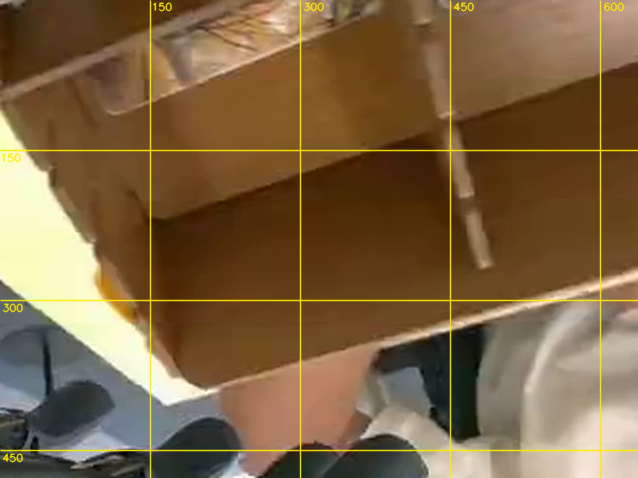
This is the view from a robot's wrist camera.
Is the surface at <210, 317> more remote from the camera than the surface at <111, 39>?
yes
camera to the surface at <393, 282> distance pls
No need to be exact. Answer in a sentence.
The surface at <393, 282> is at a depth of 26 cm.
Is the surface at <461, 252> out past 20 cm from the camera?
yes
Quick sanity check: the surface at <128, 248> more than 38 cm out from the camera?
no
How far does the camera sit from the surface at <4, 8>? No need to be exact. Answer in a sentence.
The distance between the lens and the surface at <4, 8> is 20 cm.
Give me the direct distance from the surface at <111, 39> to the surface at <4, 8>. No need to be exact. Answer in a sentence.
distance from the surface at <111, 39> to the surface at <4, 8> is roughly 3 cm
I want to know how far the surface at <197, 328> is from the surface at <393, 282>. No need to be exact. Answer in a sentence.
From the surface at <197, 328> to the surface at <393, 282> it is 6 cm.
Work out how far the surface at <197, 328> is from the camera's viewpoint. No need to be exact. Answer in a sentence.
The depth of the surface at <197, 328> is 27 cm.
